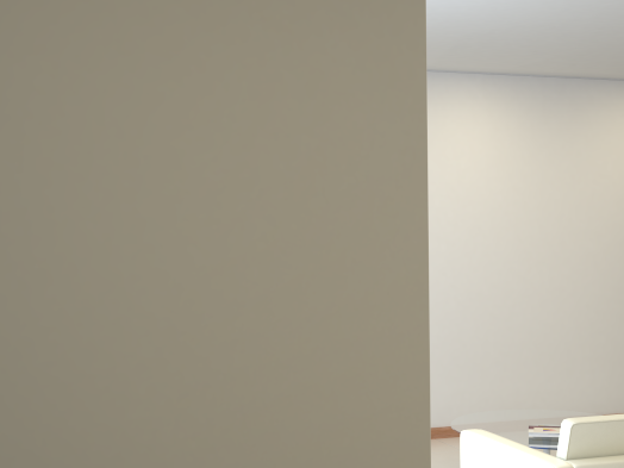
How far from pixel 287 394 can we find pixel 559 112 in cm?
737

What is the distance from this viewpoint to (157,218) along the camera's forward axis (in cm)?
257

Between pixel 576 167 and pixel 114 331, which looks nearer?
pixel 114 331

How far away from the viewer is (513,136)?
9.36 m

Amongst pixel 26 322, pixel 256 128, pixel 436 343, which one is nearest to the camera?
pixel 26 322

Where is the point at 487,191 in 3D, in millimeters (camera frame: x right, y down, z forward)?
(1556, -380, 9277)

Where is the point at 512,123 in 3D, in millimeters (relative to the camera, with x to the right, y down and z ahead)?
(1797, -991, 9356)

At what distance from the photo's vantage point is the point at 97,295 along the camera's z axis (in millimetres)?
2525

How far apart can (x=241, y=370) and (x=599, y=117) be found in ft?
25.2

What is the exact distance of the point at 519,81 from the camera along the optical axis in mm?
9374

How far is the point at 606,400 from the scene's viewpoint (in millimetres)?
9627

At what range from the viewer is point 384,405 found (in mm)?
2741

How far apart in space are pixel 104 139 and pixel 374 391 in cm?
93

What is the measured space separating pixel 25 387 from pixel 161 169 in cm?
60

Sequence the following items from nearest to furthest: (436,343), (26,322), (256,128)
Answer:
(26,322) → (256,128) → (436,343)

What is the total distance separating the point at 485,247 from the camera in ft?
30.4

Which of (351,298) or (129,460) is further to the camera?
(351,298)

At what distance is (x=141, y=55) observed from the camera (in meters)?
2.56

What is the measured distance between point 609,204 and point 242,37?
761 centimetres

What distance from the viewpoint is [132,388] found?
255 cm

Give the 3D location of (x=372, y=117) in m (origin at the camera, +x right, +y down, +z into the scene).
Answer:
(0.16, -0.30, 2.73)

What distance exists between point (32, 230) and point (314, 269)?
2.28 ft
